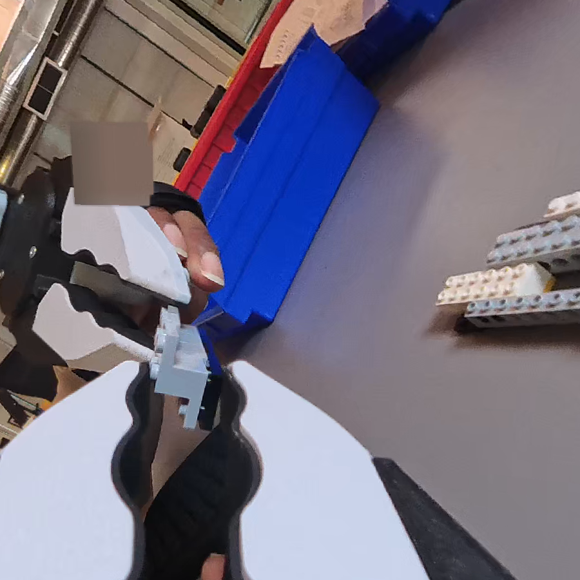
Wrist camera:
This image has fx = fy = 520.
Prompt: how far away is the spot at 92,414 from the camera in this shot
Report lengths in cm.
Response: 9.7

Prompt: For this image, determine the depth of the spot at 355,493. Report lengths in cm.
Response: 8.5

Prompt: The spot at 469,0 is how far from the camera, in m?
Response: 0.564

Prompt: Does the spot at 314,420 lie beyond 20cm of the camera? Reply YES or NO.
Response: NO

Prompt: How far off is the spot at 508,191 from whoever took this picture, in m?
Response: 0.316

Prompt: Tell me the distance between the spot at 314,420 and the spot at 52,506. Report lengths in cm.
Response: 5.3

